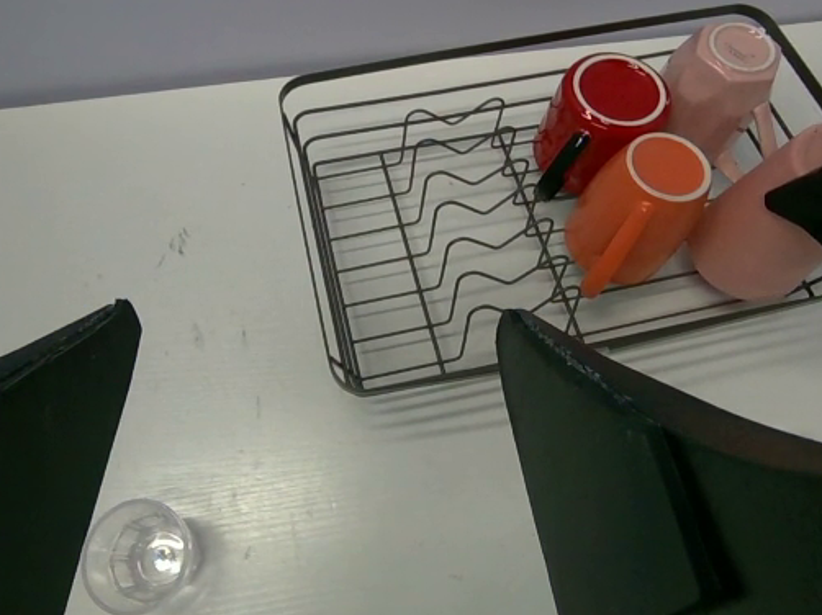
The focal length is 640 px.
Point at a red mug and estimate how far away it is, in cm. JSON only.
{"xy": [609, 100], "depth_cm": 48.2}
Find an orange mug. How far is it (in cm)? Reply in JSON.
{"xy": [639, 210], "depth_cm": 42.7}
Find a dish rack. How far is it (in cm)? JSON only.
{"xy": [428, 234], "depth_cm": 55.3}
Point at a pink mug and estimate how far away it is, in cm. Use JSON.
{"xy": [752, 254], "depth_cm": 44.0}
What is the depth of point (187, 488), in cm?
46.3
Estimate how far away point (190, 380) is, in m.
0.50
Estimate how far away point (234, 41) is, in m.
0.60
